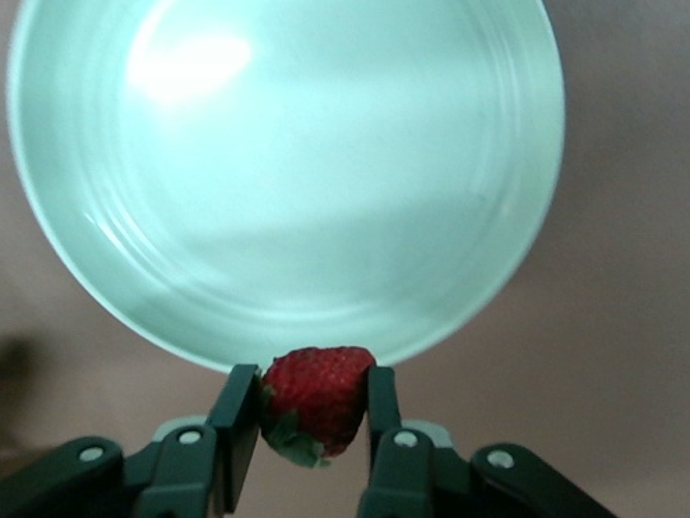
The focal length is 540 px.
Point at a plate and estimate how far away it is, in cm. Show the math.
Location: (287, 94)
Endpoints: (9, 120), (563, 120)
Apparent span = 563 − 9 = 554 px
Physical span ≈ 19.7 cm
Distance = focal length × physical span ÷ apparent span = 540 × 19.7 ÷ 554 = 19.2 cm
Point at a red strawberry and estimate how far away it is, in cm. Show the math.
Location: (314, 387)
Endpoints: (315, 466), (319, 350)
Apparent span = √((319 − 315)² + (466 − 350)²) = 116 px
Physical span ≈ 3.0 cm
Distance = focal length × physical span ÷ apparent span = 540 × 3.0 ÷ 116 = 14.0 cm
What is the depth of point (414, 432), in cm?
12.0
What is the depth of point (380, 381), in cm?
14.8
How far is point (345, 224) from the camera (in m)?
0.23
